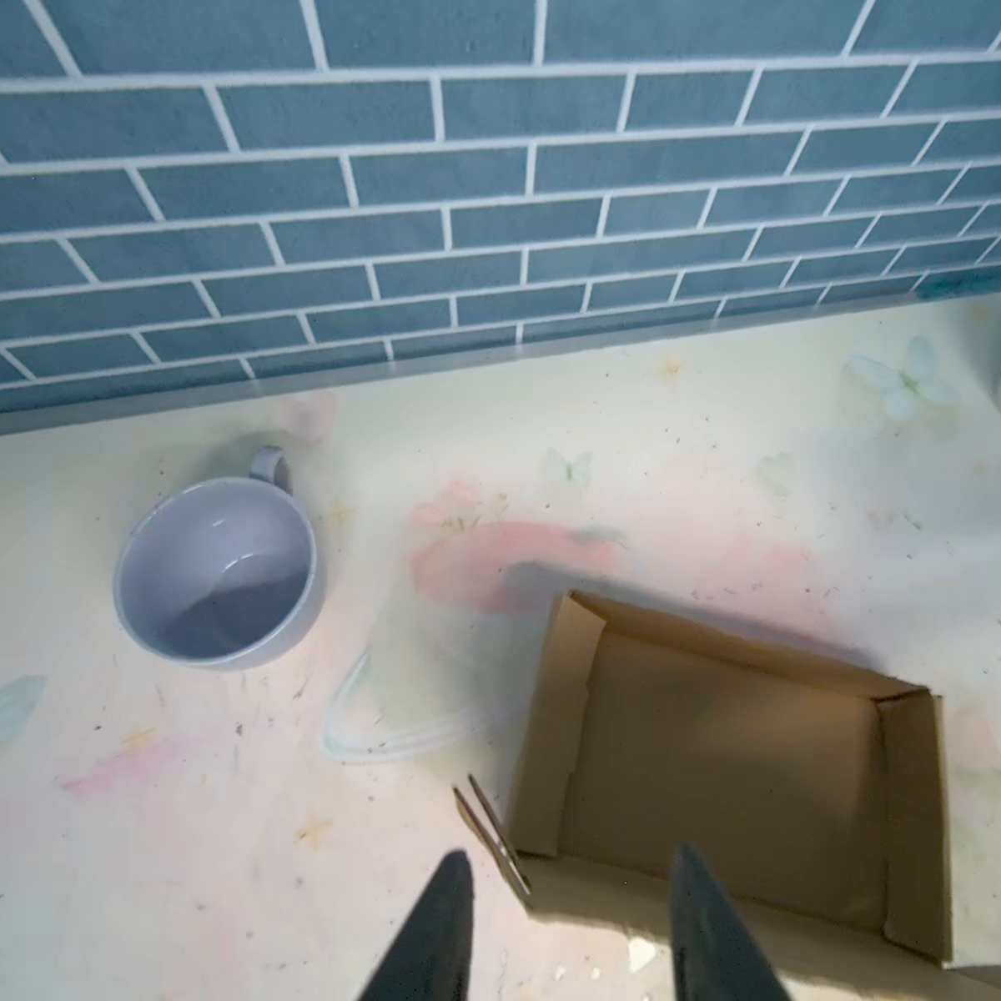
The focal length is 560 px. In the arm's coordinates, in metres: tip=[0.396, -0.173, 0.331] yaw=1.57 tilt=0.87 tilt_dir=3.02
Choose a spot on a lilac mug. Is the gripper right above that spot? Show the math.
Lilac mug: at (215, 573)
Spot straight below the gripper: (500, 800)
Gap right in the picture ≈ -0.222 m
Gap up in the picture ≈ 0.149 m
Picture right, in the arm's axes = (cos(yaw), sin(yaw)) = (cos(1.57), sin(1.57)) = (0.001, 1.000)
Picture up, in the arm's axes = (-sin(yaw), cos(yaw)) = (-1.000, 0.001)
Move = gap right × picture right + gap up × picture up = -0.222 × (0.001, 1.000) + 0.149 × (-1.000, 0.001) = (-0.149, -0.222) m
Target = tip + move = (0.396, -0.173) + (-0.149, -0.222) = (0.247, -0.395) m
Length of the move = √((-0.149)² + (-0.222)²) = 0.267 m
Lined up (within 0.02 m)? 0.267 ≥ 0.02, so no
